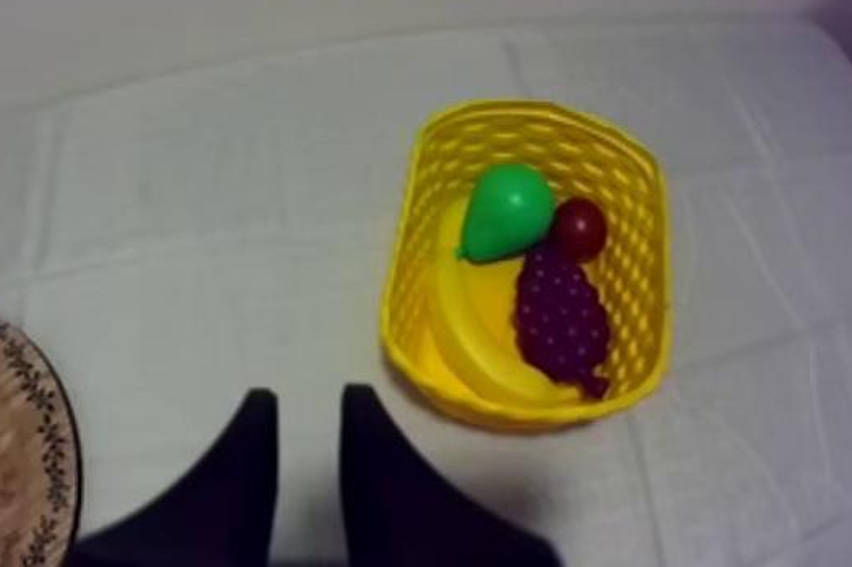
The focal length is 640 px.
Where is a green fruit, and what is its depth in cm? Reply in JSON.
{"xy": [511, 210], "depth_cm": 44.1}
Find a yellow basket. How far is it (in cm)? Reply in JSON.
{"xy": [594, 163], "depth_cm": 44.0}
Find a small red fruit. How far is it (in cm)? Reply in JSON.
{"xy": [579, 228], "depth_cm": 43.9}
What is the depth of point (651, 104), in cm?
53.6
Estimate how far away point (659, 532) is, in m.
0.375
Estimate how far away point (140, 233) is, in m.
0.513
